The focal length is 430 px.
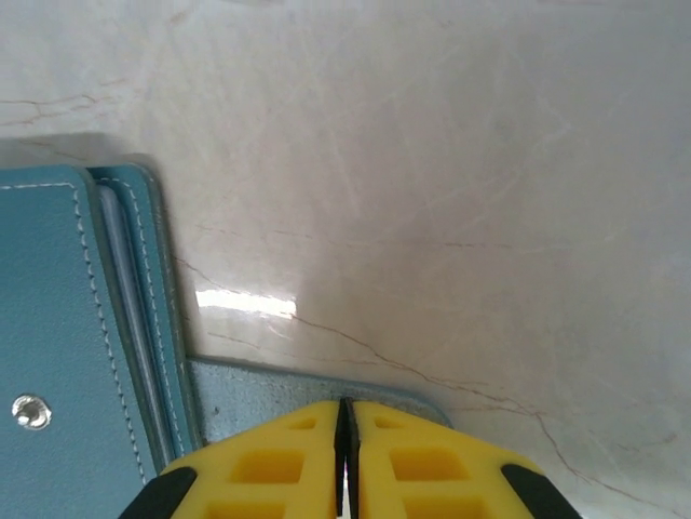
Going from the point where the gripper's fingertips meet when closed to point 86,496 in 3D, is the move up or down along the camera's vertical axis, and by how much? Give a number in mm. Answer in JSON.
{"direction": "down", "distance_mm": 24}

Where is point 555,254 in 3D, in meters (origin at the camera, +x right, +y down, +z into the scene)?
(0.037, -0.001, 0.073)

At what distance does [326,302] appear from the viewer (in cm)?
8.5

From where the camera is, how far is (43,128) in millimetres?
86

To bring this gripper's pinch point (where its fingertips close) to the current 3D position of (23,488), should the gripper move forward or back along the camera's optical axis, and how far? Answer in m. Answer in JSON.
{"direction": "forward", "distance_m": 0.017}

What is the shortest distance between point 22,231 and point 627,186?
11.2 cm

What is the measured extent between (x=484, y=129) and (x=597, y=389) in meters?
0.05

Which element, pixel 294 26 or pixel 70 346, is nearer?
pixel 294 26

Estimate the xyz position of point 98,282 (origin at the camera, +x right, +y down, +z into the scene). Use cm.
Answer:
(-4.8, 0.4, 8.4)

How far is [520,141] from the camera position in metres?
0.07

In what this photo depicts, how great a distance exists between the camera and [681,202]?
0.218 ft

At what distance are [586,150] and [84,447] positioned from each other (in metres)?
0.12

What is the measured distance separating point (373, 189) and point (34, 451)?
0.11 meters

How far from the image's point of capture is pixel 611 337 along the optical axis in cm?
7.6

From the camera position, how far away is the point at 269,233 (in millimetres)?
83

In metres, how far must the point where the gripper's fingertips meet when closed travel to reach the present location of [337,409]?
0.01

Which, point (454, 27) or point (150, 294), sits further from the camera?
point (150, 294)

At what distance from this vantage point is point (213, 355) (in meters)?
0.10

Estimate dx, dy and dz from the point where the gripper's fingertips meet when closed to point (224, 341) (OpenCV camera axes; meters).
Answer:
(-0.027, -0.017, 0.001)

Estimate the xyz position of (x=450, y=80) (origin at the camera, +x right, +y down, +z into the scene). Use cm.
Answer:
(1.8, -2.9, 6.8)

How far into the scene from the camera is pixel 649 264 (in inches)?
2.77

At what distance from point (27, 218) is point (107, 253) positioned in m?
0.02

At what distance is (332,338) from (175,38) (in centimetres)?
6.4

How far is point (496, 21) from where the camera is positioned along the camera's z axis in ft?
0.21
